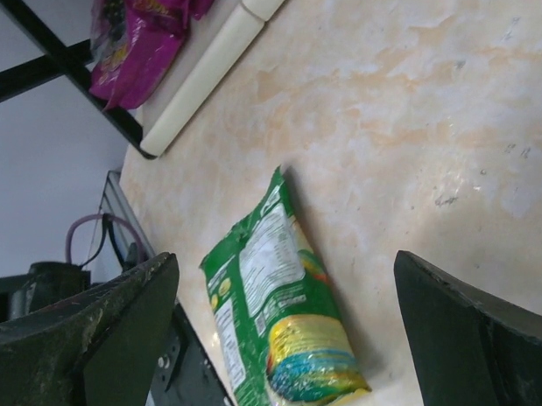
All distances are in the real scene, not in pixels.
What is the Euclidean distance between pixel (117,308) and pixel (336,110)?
Approx. 19.2 cm.
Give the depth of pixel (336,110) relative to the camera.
Approx. 24.8 cm.
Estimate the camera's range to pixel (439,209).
Approx. 18.3 cm.
